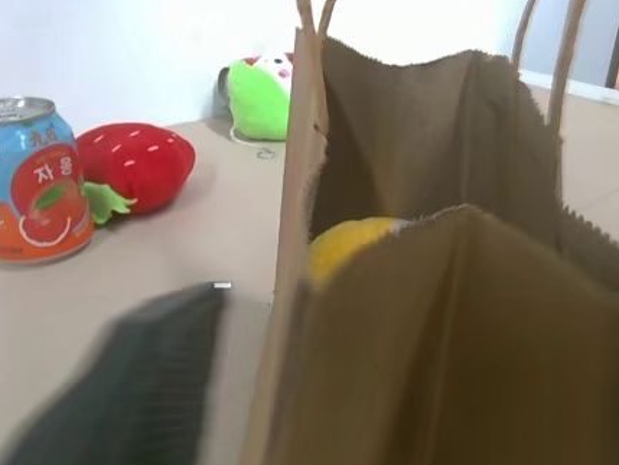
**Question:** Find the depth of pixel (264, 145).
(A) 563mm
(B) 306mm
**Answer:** (A) 563mm

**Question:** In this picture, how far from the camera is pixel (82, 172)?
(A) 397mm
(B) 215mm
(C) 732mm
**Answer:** (A) 397mm

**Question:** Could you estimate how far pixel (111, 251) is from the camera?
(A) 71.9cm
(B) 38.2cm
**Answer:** (B) 38.2cm

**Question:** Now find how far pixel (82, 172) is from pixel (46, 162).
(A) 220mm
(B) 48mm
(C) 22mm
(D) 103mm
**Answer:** (B) 48mm

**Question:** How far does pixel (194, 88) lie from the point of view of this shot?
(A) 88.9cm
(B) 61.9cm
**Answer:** (B) 61.9cm

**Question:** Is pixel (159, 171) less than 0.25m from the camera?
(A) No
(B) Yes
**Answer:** (A) No

